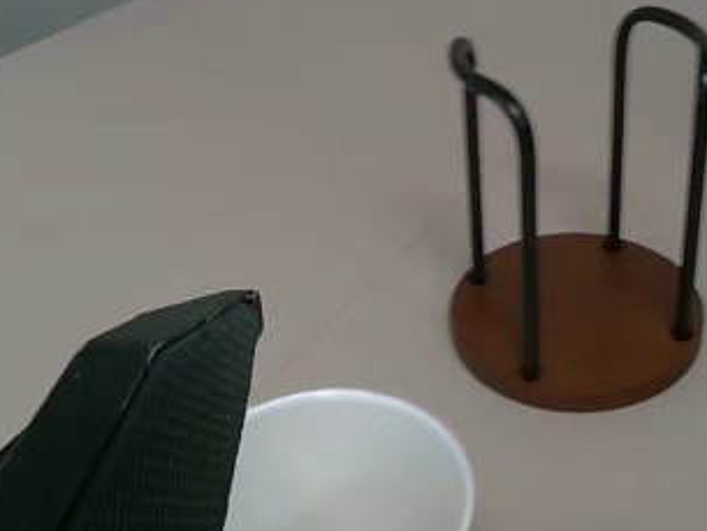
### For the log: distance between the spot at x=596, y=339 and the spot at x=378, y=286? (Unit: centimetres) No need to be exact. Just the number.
11

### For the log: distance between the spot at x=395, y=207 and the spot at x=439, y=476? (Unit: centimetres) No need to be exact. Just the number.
25

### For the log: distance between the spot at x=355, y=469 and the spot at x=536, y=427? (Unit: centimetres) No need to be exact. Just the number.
11

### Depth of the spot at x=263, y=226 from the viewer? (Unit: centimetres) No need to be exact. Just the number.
47

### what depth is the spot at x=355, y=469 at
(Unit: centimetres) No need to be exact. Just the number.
24

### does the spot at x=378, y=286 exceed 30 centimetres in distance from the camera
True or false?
true

